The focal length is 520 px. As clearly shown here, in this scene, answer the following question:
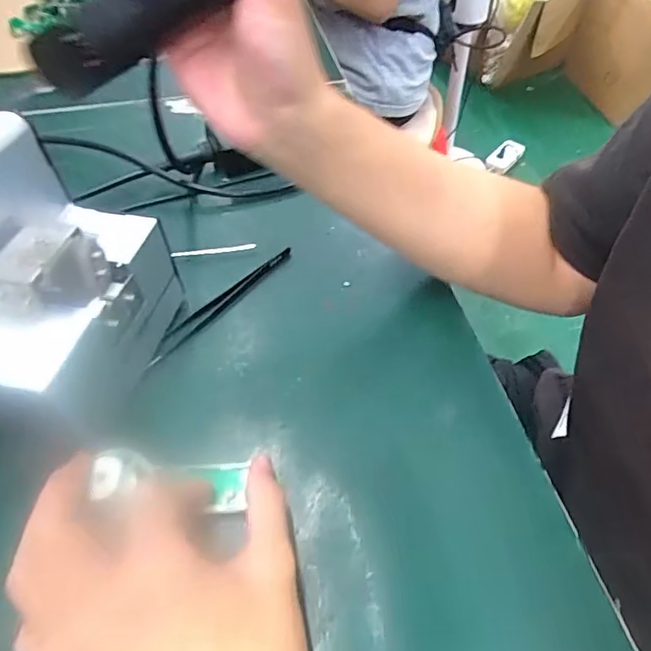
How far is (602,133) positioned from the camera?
5.493 feet

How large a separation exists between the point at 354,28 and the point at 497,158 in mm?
986

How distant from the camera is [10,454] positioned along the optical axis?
1.029 feet

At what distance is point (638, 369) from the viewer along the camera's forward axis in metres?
0.301

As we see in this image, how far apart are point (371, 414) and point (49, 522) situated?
17.4cm

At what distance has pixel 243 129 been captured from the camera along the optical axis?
27.3cm

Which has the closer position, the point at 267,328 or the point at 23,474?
the point at 23,474

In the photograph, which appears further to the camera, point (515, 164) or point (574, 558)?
point (515, 164)

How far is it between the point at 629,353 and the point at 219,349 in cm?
26.6

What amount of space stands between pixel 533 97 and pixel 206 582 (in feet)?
6.405

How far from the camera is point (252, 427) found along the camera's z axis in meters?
0.335

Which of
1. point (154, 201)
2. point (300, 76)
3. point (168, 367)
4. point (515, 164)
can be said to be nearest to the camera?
point (300, 76)

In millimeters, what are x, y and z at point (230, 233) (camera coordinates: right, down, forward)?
(-77, -76, 428)

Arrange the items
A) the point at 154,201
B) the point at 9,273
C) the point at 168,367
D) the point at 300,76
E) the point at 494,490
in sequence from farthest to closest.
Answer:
the point at 154,201, the point at 168,367, the point at 494,490, the point at 9,273, the point at 300,76

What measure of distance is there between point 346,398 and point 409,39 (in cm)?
71.6

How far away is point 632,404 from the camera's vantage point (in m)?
0.317

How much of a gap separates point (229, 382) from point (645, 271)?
0.864 feet

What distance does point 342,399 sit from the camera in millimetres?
347

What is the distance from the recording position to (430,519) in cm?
29.8

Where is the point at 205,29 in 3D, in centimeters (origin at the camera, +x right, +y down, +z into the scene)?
(-6.2, -15.4, 26.3)

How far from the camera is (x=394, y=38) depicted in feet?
2.604

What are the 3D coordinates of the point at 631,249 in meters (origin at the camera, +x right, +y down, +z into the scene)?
(0.176, -0.043, 0.278)

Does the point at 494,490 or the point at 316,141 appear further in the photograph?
the point at 494,490
